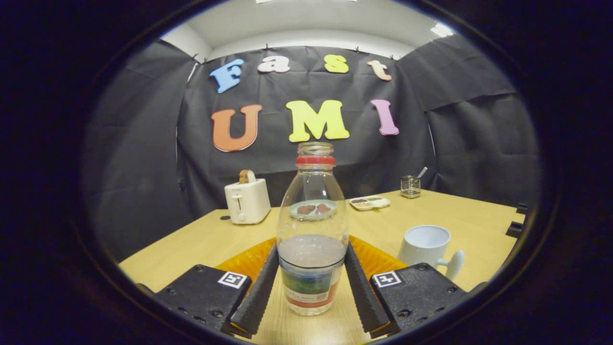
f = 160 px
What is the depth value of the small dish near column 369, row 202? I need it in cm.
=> Maybe 59.8 cm.
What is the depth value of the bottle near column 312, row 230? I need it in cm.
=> Maybe 10.3 cm.
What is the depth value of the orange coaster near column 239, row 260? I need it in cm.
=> Maybe 9.3 cm.
